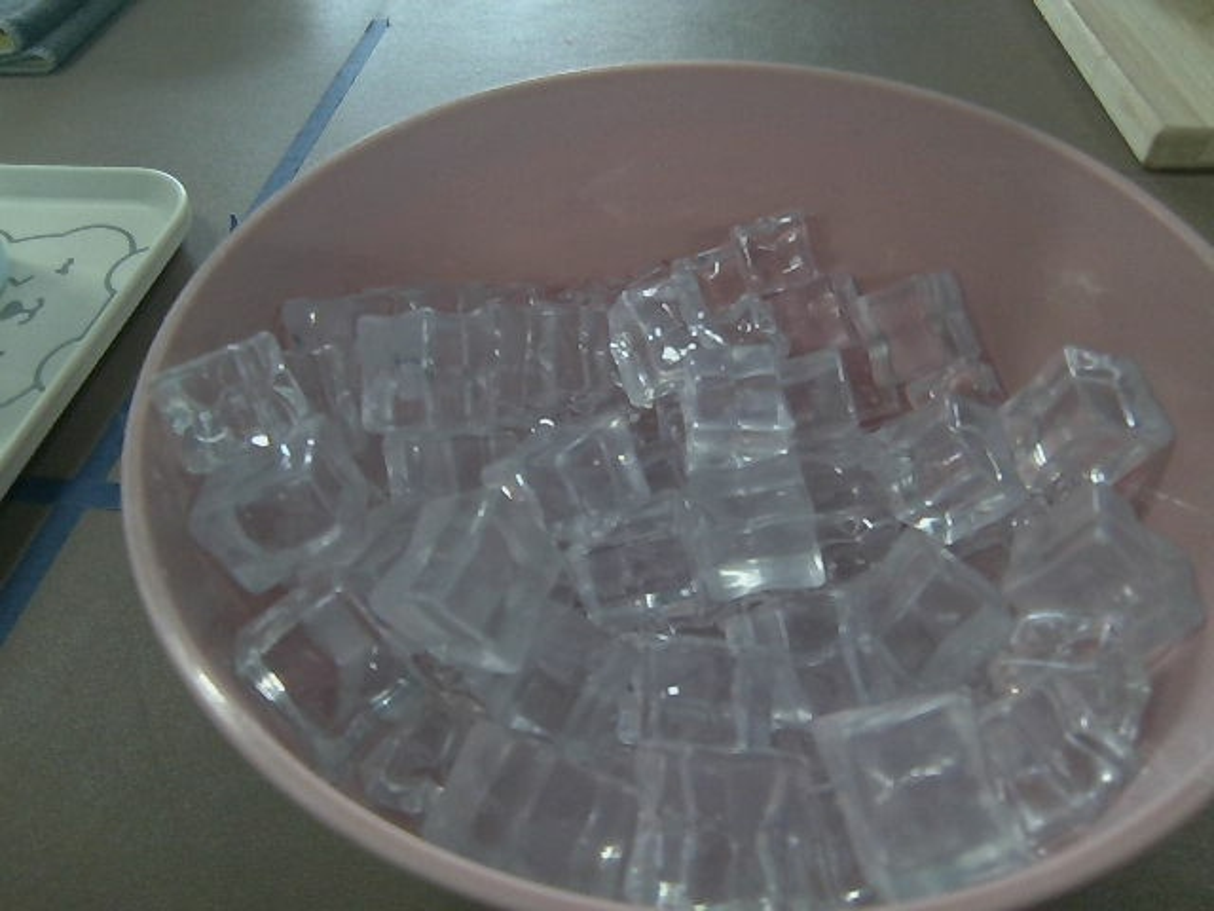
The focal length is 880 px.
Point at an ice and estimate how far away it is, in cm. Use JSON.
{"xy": [234, 399], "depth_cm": 17.0}
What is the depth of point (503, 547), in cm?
17.2
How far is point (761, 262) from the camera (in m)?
0.24
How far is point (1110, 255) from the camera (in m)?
0.18
